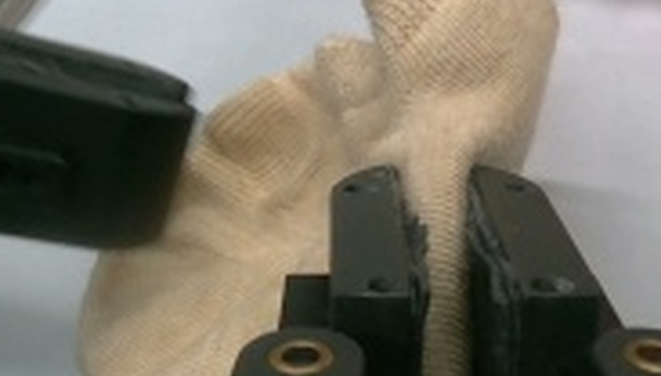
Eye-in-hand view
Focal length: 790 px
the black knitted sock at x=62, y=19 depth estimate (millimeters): Not in view
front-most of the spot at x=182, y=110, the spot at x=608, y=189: spot at x=182, y=110
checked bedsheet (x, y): Not in view
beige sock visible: Yep
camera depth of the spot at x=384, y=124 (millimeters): 108
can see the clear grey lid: Nope
